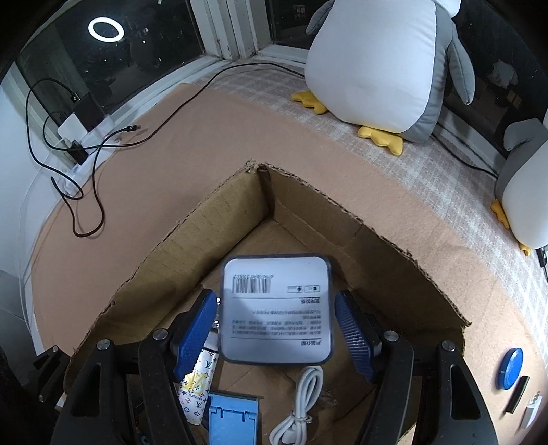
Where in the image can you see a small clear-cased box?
(276,308)

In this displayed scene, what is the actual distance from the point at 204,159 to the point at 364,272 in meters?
0.20

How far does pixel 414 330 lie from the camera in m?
0.12

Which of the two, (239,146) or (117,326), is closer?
(117,326)

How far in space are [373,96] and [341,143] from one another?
6.8cm

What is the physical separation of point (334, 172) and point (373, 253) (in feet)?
0.37

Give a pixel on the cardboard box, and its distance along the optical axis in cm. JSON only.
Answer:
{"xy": [212, 225], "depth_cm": 13.2}

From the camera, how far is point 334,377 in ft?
0.40

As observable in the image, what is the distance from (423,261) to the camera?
150 millimetres

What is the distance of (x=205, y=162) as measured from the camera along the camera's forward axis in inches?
8.53

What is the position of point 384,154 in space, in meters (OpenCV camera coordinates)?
(0.122, -0.091, 0.200)

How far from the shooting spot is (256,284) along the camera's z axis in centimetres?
12.6

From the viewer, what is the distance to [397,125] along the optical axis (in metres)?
0.18

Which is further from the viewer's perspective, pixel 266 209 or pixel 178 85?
pixel 178 85

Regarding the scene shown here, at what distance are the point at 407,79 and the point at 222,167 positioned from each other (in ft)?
0.71

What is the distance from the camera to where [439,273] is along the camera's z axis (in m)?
0.14

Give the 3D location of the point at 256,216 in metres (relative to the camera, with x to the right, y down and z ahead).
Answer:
(-0.014, -0.016, 0.161)

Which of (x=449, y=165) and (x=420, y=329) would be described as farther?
(x=449, y=165)

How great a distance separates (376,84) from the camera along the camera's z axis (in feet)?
0.49
